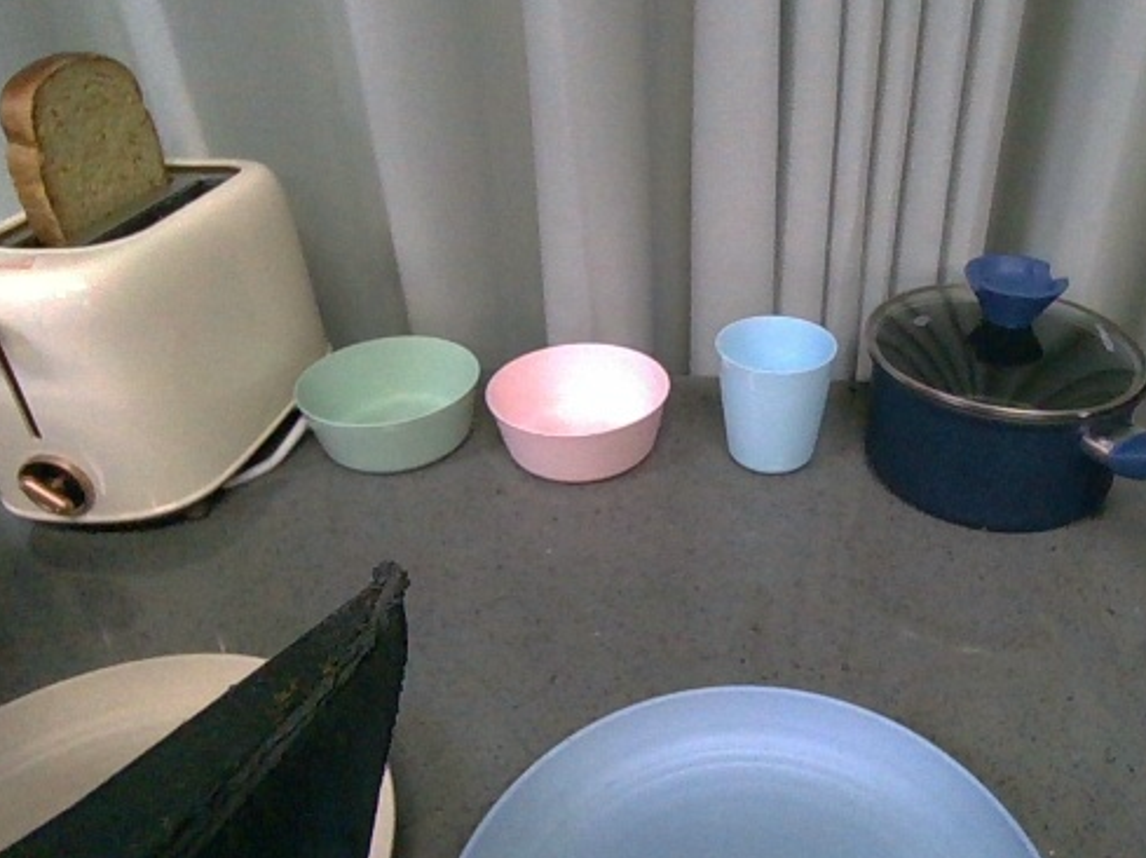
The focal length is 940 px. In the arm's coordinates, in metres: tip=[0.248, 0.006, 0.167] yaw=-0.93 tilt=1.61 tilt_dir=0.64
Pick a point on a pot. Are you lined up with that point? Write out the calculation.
Pot: at (1006, 390)
Going straight down, the gripper lands: below the picture
Offset right in the picture: about 0.151 m
Offset up in the picture: about 0.384 m
Picture right, in the arm's axes = (cos(yaw), sin(yaw)) = (cos(-0.93), sin(-0.93)) = (0.598, -0.802)
Picture up, in the arm's axes = (-sin(yaw), cos(yaw)) = (0.802, 0.598)
Move = offset right * picture right + offset up * picture up = 0.151 * (0.598, -0.802) + 0.384 * (0.802, 0.598) = (0.398, 0.109) m
Target = tip + move = (0.248, 0.006) + (0.398, 0.109) = (0.646, 0.115) m
Distance to move = sqrt(0.398^2 + 0.109^2) = 0.413 m
Lined up (within 0.02 m)? 0.413 >= 0.02, so no
